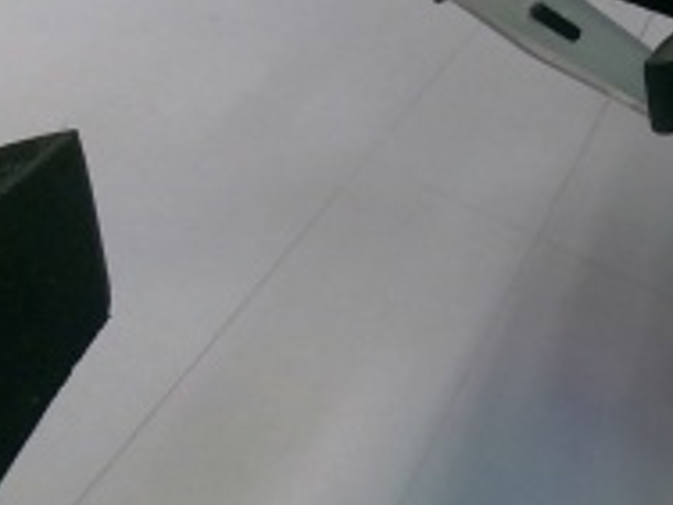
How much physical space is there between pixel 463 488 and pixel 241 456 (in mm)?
79

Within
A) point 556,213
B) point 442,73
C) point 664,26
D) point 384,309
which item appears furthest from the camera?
point 664,26

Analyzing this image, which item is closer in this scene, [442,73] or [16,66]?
[16,66]

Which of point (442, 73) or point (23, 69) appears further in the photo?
point (442, 73)

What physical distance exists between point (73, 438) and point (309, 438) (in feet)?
0.261

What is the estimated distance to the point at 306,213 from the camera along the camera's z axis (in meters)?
0.357

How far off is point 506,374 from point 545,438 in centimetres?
3.0

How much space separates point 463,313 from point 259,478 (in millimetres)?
109

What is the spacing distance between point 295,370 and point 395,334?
44 mm

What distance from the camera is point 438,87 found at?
1.409 ft

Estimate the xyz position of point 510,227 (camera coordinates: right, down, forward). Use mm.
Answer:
(83, -12, 364)

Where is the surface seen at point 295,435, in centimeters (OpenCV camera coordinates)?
(-1.4, 6.5, 28.6)

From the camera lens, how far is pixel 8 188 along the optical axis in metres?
0.077

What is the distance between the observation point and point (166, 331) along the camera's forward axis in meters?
0.311

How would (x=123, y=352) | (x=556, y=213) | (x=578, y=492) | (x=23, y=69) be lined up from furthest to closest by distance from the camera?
(x=23, y=69) → (x=556, y=213) → (x=123, y=352) → (x=578, y=492)

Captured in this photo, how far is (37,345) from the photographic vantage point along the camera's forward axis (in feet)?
0.270

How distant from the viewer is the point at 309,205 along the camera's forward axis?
0.361 metres

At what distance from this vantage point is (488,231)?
1.185 ft

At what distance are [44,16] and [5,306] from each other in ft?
1.325

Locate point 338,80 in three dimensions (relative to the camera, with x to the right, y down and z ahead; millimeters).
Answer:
(2, -94, 425)

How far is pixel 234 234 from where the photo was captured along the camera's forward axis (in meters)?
0.345

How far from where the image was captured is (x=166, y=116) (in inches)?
15.46

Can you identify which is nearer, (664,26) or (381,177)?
(381,177)
